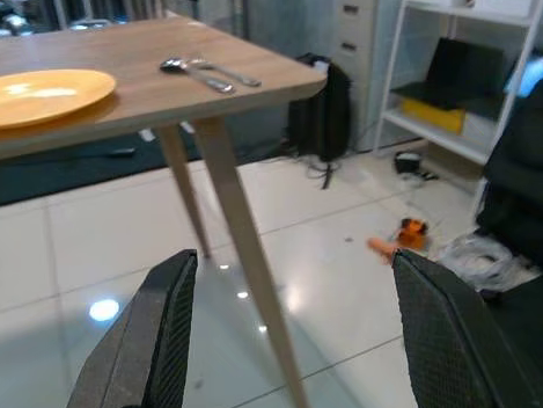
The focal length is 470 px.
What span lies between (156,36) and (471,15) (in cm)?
98.8

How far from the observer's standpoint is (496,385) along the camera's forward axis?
0.228 ft

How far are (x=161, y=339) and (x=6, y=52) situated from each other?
869 millimetres

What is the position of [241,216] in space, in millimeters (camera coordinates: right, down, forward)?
(-47, 18, 712)

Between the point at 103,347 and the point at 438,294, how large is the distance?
6.0cm

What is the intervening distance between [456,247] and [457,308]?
1.365 meters

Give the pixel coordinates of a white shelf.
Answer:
(475, 36)

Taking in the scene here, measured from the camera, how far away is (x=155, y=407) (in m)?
0.067

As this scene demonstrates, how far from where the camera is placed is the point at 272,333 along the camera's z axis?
0.818 metres

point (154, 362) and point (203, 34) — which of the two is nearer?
point (154, 362)

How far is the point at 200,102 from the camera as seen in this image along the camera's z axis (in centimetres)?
51.7

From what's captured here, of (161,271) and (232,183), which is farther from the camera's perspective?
(232,183)

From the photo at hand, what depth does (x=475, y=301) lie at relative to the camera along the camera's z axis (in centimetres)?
8.6

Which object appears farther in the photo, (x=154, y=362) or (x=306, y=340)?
(x=306, y=340)

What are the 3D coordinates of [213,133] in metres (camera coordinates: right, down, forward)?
(-0.080, -0.096, 0.637)

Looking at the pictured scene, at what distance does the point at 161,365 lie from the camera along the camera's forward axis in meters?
0.072

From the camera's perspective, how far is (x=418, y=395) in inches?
3.79

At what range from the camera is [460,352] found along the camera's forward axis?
3.00 inches
